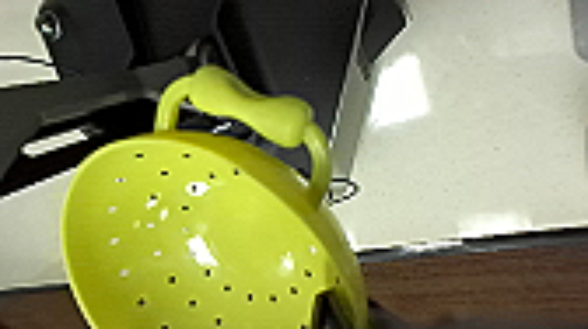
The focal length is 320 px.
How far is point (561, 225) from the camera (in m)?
0.703
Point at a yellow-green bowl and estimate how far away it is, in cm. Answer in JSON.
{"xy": [197, 232], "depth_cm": 15.9}
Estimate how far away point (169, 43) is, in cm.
57.1
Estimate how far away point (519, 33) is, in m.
0.620
